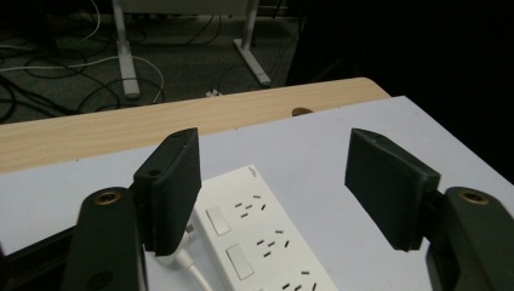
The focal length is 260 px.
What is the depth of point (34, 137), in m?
0.323
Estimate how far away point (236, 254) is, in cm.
23.5
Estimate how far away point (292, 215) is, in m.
0.305
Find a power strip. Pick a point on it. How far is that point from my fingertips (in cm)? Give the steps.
Where the fingertips would meet: pixel (280, 150), depth ≈ 11.2 cm
Power strip: pixel (263, 257), depth ≈ 23.9 cm
Forward = object depth - fingertip depth = 23.9 - 11.2 = 12.7 cm
Right of the fingertips ≈ -0.4 cm
Down from the fingertips ≈ 10.0 cm
Straight-line distance = √(forward² + right² + down²) = √(12.7² + (-0.4)² + 10.0²) = 16.2 cm
